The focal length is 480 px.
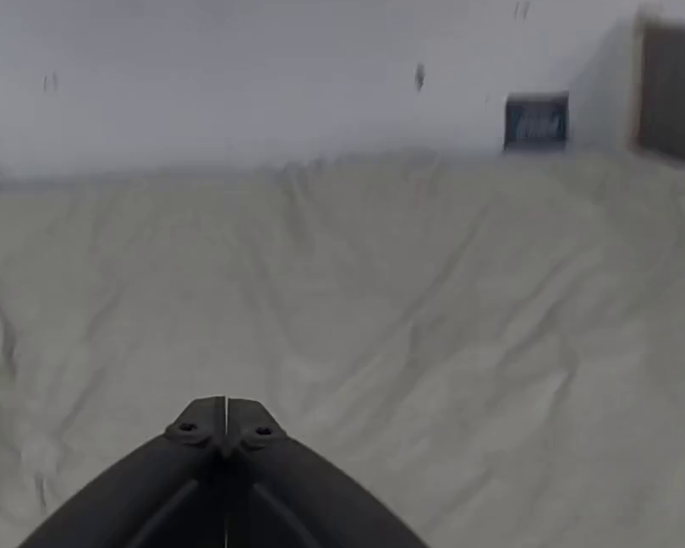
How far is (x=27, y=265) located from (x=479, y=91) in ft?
3.488

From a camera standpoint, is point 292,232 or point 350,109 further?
point 350,109

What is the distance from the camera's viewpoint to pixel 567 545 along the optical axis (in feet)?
0.996

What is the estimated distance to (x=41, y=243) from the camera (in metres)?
0.722

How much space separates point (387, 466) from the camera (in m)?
0.377

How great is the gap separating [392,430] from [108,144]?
3.653 feet

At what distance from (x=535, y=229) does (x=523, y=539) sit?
492mm

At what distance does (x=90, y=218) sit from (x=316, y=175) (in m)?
0.467

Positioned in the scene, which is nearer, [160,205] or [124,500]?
[124,500]

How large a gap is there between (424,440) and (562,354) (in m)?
0.176

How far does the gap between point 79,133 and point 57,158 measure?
4.60 inches

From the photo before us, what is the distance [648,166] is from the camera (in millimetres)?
895

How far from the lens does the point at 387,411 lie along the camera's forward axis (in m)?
0.426

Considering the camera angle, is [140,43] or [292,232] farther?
[140,43]

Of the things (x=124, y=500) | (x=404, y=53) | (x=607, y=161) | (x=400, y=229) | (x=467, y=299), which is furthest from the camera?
(x=404, y=53)

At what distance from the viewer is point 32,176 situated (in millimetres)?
1193

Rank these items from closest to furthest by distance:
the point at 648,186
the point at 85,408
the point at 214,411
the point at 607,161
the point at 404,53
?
the point at 214,411
the point at 85,408
the point at 648,186
the point at 607,161
the point at 404,53

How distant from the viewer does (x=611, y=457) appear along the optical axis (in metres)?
0.361

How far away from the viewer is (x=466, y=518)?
333 millimetres

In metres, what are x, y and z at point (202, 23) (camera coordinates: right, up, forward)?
(-0.321, 0.605, 1.015)

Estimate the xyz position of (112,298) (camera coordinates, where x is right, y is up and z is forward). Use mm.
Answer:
(-297, -39, 579)

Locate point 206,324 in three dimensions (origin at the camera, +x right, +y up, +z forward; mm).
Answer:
(-153, -60, 536)

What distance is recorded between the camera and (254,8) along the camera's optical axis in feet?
3.293
